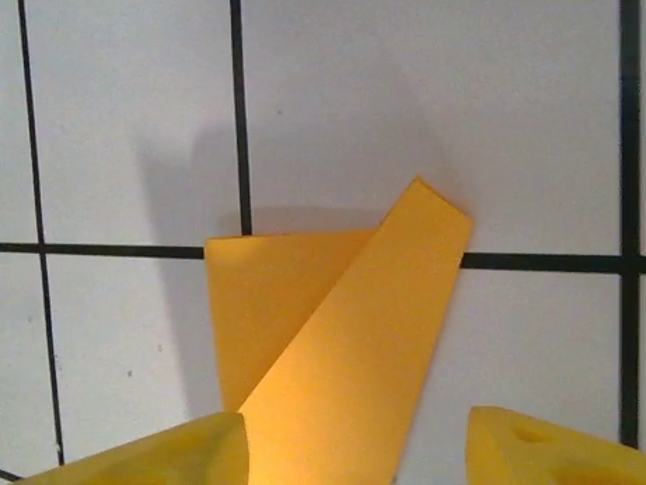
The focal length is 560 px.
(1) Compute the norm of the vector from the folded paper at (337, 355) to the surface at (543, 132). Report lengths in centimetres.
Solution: Around 7.5cm
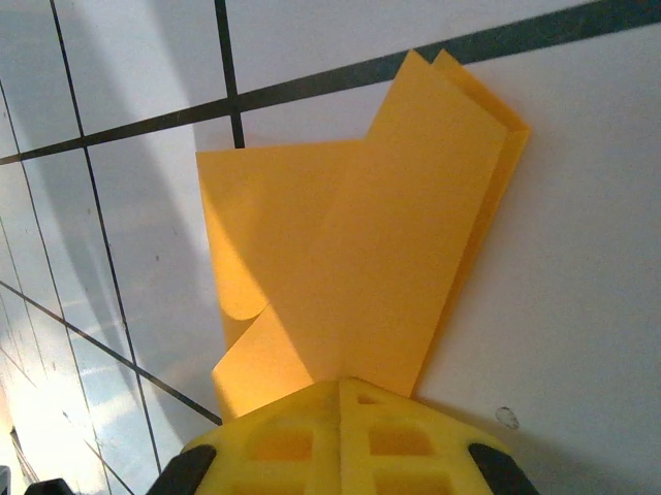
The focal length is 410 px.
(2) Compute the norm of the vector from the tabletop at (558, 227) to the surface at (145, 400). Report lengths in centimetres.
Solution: Around 19.0cm
